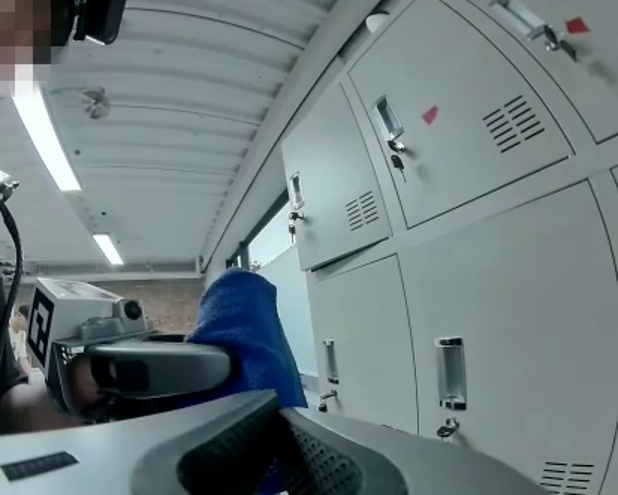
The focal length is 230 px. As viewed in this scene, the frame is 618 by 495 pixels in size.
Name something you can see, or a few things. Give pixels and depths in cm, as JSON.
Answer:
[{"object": "cloth", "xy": [241, 323], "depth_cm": 13.0}]

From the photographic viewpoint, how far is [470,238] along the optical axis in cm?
29.1

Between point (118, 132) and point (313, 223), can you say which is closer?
point (313, 223)

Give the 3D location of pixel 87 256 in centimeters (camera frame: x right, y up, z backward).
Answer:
(-386.4, 0.7, -292.3)

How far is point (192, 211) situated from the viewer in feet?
9.433

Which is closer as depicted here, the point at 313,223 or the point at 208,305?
the point at 208,305

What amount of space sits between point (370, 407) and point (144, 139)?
2.386m

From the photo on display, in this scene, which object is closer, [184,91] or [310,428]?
[310,428]

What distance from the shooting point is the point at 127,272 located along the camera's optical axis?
11.211 feet

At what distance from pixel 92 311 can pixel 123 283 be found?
15.138 ft

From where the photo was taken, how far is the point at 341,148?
51.3 centimetres

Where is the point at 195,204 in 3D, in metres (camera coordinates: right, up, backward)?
(-1.456, 0.603, -2.738)

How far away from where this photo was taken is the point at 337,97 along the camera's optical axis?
0.538 meters

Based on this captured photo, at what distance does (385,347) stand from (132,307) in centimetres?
39.9

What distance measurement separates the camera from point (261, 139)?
6.250 ft

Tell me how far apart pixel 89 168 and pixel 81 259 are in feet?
8.228

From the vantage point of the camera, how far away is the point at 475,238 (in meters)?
0.285

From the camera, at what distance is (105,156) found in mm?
1605
